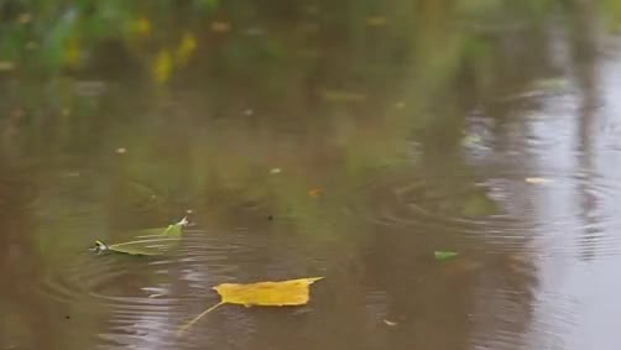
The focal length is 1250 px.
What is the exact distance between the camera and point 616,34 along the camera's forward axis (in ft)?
19.5

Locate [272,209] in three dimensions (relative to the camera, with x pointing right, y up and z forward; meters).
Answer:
(-0.10, -0.10, 3.44)

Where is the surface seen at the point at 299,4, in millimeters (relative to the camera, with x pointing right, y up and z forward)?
(-58, 939, 6876)

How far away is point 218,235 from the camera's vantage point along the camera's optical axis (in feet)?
10.6

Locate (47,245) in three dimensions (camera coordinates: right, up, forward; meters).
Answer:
(-0.68, -0.18, 3.23)

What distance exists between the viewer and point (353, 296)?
112 inches

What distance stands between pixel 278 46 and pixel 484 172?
217 centimetres

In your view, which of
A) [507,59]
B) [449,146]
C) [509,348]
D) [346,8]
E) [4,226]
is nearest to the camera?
[509,348]

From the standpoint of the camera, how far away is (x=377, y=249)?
3.13 metres

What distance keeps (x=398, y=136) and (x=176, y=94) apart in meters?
1.06

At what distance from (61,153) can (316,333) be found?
165 cm

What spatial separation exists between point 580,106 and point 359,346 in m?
2.22

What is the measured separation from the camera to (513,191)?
354cm

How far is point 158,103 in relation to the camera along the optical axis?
15.3 ft

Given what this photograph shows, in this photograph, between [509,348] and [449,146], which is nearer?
[509,348]

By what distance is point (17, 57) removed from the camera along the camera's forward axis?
5.52 meters

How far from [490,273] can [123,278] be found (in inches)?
34.5

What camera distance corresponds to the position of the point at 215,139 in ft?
13.6

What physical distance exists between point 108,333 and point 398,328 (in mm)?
628

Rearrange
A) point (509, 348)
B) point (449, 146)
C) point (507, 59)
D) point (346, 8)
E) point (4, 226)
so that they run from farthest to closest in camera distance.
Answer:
point (346, 8) → point (507, 59) → point (449, 146) → point (4, 226) → point (509, 348)

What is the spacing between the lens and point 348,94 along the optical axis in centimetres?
471

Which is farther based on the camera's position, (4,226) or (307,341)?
(4,226)
